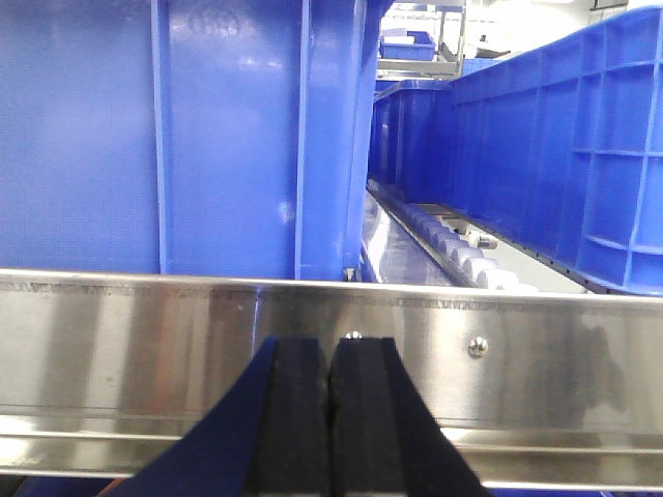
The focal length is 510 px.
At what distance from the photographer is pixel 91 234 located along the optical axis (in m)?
0.252

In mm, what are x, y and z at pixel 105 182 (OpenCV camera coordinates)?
(-104, -20, 248)

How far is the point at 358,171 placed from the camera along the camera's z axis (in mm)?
261

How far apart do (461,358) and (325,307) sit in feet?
0.224

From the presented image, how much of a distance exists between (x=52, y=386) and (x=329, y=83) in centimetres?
19.2

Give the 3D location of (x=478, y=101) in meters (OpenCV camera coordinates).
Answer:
(0.173, -0.135, 0.563)

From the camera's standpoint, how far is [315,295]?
0.239m

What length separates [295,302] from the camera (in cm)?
23.7

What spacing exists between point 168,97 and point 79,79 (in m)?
0.041

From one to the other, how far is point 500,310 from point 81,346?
0.640 feet

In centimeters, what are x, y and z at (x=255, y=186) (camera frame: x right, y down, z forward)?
(-3.2, -1.9, 25.3)

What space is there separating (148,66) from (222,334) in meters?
0.128

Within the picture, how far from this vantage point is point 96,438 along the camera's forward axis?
243 millimetres

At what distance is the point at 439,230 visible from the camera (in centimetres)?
44.9

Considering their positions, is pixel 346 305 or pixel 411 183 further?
pixel 411 183

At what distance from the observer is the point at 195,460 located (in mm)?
72

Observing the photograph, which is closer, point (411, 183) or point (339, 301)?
point (339, 301)

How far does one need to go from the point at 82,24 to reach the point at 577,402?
0.286 m

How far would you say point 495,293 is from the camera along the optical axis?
0.778 ft

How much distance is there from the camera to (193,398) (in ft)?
0.789
